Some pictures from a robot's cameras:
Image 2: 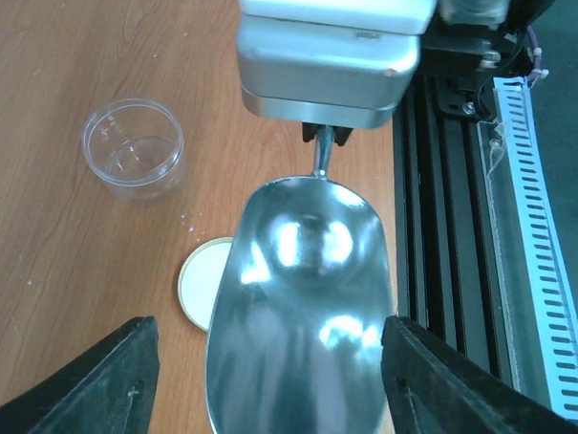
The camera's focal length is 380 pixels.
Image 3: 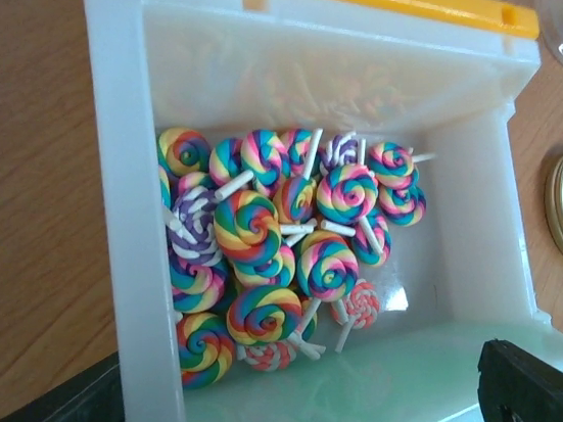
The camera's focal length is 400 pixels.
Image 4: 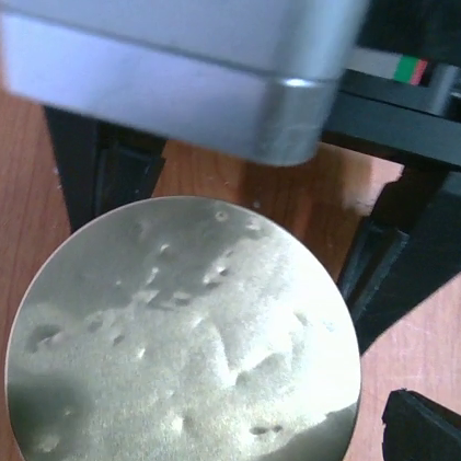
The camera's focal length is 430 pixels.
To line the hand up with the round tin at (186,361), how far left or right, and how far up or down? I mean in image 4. I'd say 0.0 cm right and 0.9 cm up.
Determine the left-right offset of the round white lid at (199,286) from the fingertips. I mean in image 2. Approximately 6.3 cm left.
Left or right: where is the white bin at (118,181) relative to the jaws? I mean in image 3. The white bin at (118,181)? left.
